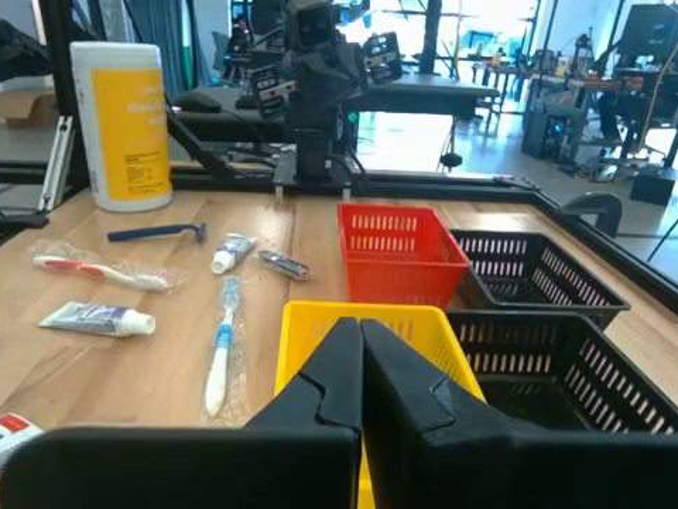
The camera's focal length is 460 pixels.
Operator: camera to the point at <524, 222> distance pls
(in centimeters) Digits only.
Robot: 68.9
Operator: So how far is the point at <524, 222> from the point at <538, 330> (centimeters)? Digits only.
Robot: 37.8
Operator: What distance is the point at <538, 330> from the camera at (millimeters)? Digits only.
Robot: 347
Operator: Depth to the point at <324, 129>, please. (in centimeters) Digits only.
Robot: 70.3
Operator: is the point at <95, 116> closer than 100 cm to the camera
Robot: Yes.
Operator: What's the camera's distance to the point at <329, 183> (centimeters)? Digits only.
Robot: 72.3
